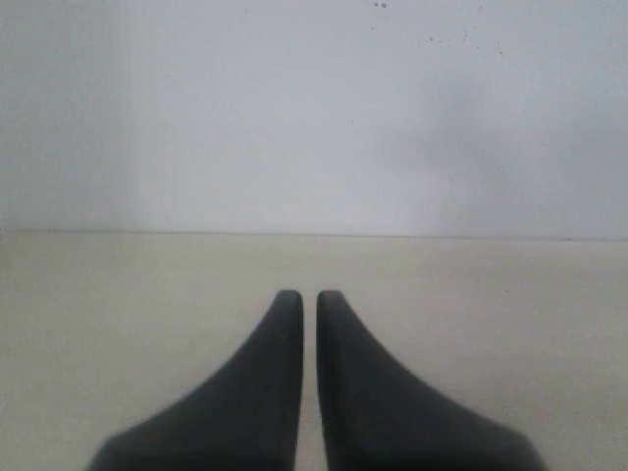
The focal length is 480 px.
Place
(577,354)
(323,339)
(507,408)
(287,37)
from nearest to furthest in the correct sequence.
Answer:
1. (323,339)
2. (507,408)
3. (577,354)
4. (287,37)

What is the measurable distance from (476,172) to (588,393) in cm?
27.6

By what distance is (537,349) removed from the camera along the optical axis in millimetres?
464

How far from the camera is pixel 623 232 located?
0.636 metres

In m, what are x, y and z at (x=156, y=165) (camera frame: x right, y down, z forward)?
(-0.190, -0.059, 0.593)

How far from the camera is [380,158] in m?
0.589

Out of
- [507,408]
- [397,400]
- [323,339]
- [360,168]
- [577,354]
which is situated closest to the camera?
[397,400]

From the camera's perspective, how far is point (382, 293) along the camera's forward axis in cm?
53.7

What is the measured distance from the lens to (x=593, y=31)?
1.721ft

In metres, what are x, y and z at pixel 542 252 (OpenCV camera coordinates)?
(0.305, 0.052, 0.645)

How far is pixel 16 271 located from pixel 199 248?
20.4cm

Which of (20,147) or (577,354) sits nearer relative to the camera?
(577,354)

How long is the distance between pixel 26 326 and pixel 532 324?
501mm

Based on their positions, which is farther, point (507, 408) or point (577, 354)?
point (577, 354)

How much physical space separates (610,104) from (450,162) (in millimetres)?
187

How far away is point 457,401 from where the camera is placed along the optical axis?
39.9cm

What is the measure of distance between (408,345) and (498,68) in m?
0.320

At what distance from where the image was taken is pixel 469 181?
60.4 centimetres

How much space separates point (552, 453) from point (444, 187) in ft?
1.069

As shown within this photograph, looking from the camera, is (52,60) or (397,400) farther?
(52,60)

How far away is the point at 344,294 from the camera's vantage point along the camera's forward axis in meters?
0.532

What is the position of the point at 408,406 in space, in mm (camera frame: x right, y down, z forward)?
(13, 27, 67)

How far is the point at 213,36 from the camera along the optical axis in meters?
0.527
